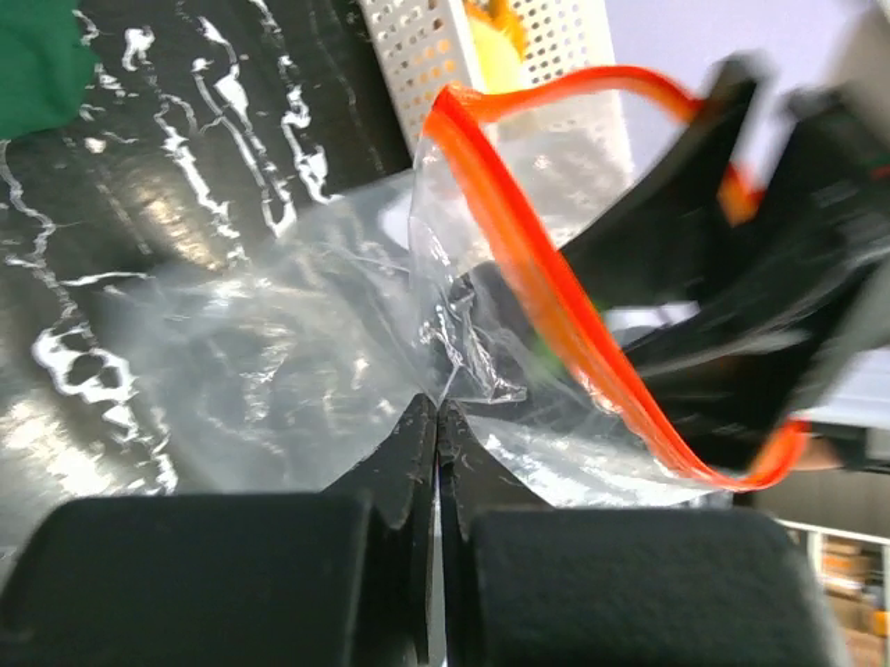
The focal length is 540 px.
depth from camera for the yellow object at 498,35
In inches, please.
14.3

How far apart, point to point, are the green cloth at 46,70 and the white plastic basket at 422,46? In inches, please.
8.0

